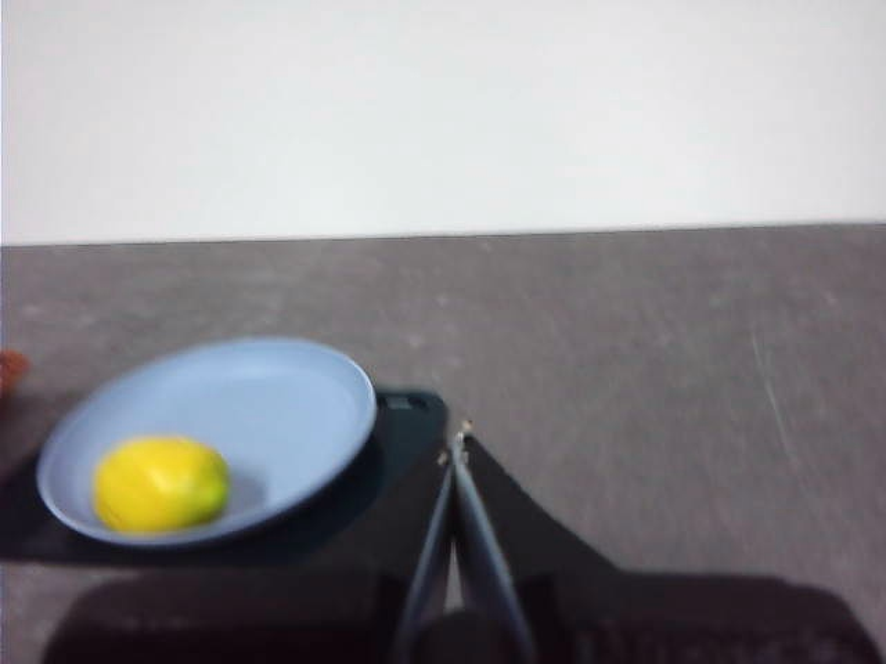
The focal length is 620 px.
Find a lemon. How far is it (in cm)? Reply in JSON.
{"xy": [159, 484], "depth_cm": 31.1}
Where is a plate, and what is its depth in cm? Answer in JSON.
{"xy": [278, 401], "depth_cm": 43.9}
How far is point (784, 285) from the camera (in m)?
0.588
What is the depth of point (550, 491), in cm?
36.8
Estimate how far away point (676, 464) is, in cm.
38.3
